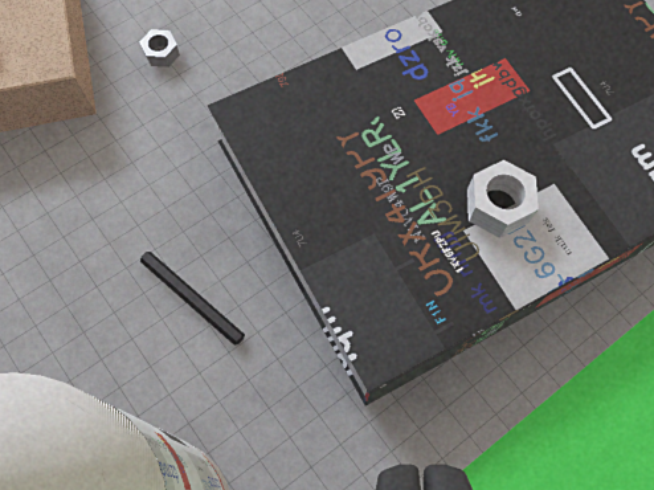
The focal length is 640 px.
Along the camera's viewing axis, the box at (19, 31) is 31 centimeters out.
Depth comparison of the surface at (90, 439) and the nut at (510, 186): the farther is the nut at (510, 186).
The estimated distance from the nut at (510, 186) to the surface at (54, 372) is 21 centimeters.
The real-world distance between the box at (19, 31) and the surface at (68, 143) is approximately 5 centimeters.
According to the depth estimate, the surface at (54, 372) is 27 centimeters from the camera.
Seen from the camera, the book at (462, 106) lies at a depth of 29 centimeters.
